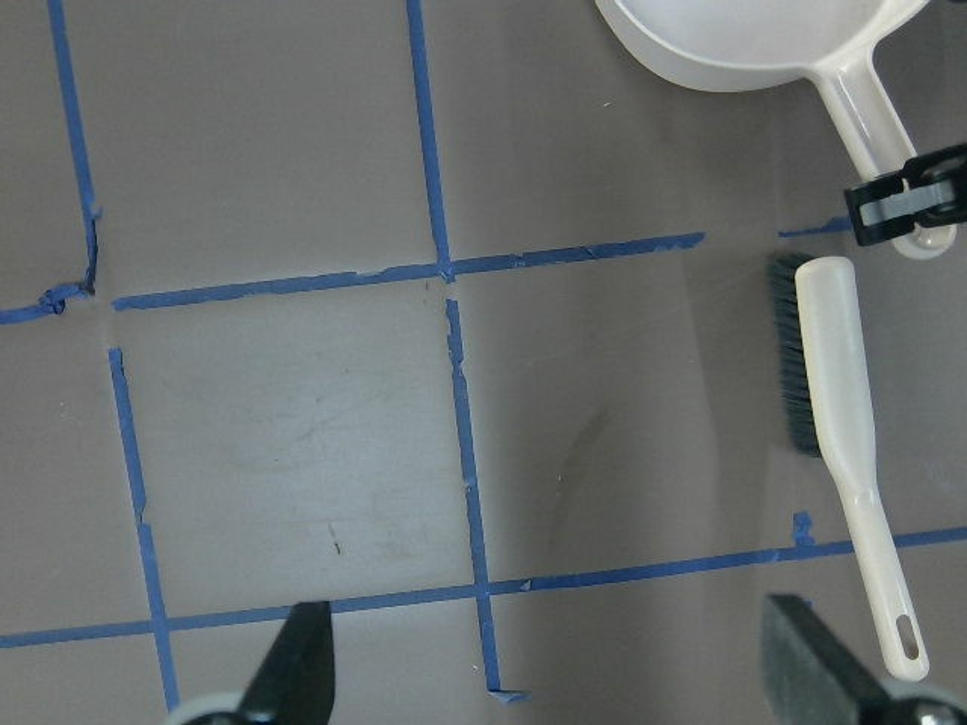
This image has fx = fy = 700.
**can u tell if the white dustpan is left or right of gripper**
right

**Tell me how to nudge the arm so it's aiming right at the brush.**
19.1 centimeters right; 7.2 centimeters up

**Gripper-frame vertical error to the white dustpan?**
24.0 centimeters up

**How far must the end effector move forward until its tips are level with the white dustpan?**
35.0 centimeters

